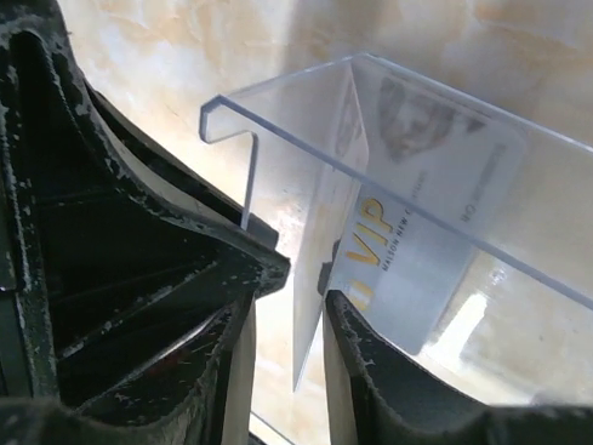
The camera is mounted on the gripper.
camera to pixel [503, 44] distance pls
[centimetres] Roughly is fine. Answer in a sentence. Along the camera's viewing axis, pixel [503, 44] is 13 cm out.
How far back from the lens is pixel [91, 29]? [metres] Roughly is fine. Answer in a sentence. Measured from the camera, pixel [91, 29] is 0.22 m away.
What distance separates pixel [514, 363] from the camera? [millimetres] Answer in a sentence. The distance from the camera to pixel [514, 363] is 175 mm.
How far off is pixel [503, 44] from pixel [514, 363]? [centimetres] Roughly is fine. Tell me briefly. Straight-line distance, pixel [514, 363] to pixel [503, 44]: 10 cm.
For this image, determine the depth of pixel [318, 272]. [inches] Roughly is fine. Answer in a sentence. The distance from the camera to pixel [318, 272] is 8 in.
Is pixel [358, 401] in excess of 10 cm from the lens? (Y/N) N
